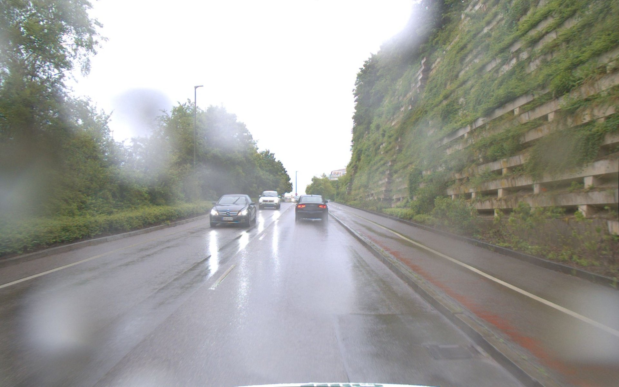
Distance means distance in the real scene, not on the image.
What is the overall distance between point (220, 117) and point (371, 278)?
35986 mm

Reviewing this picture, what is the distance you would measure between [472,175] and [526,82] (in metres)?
4.56

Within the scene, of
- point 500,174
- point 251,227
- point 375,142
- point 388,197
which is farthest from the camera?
point 375,142

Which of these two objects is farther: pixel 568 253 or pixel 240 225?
pixel 240 225

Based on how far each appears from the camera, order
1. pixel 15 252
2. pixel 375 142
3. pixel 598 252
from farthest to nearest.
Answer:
pixel 375 142 > pixel 15 252 > pixel 598 252

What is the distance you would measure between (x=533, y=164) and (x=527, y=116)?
4.71 ft

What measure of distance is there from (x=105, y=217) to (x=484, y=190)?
1254 cm

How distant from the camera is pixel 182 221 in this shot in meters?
24.4

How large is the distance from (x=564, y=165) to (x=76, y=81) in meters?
13.5

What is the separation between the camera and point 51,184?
16.2m

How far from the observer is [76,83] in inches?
610

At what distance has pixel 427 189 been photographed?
2277cm

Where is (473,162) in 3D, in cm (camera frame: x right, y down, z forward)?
(567, -94, 1864)

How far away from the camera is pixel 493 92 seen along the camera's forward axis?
1679 cm

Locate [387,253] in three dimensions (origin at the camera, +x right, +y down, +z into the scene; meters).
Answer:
(1.67, 1.38, 11.91)

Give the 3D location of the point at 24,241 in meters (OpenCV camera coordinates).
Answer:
(-6.42, 1.07, 11.51)

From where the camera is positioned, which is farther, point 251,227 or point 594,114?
point 251,227

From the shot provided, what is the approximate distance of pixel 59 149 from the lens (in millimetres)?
15504

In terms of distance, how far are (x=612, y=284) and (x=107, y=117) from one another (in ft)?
79.5

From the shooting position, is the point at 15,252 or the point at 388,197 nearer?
the point at 15,252

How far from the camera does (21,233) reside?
11352 millimetres

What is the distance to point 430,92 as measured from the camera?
33828 mm

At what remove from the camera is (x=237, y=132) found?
1703 inches
